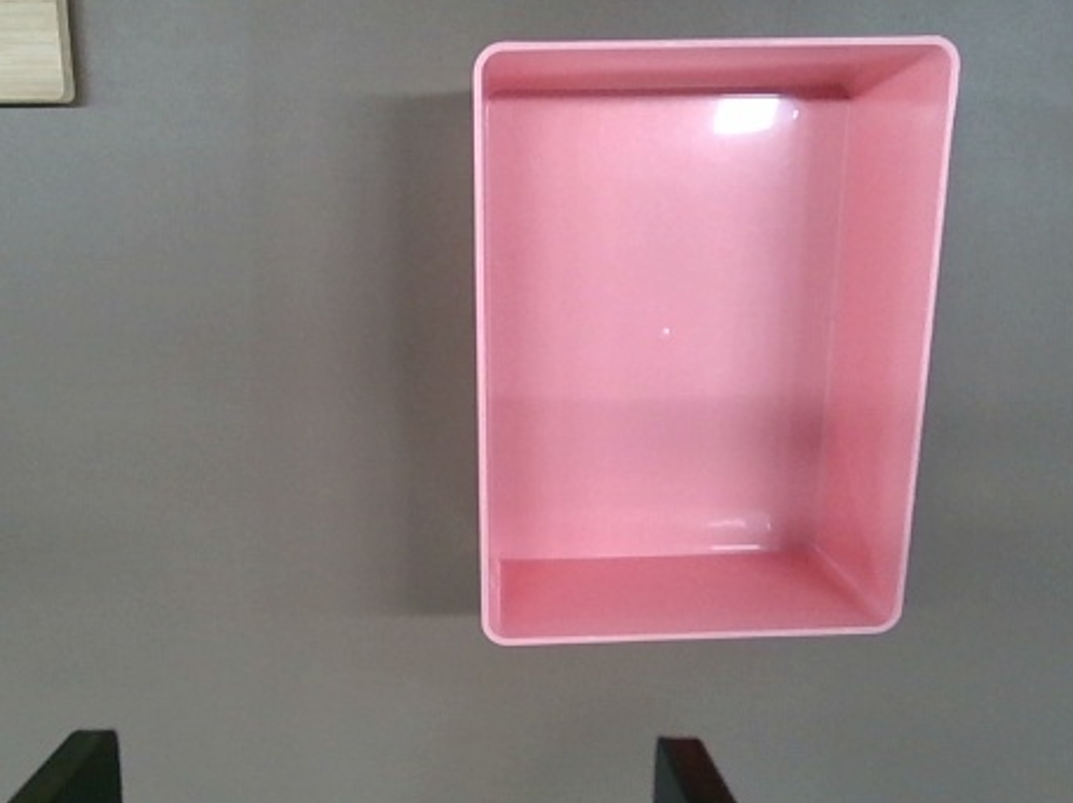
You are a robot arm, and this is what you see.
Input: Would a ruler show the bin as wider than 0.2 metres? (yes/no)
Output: yes
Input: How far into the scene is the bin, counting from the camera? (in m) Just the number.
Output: 0.513
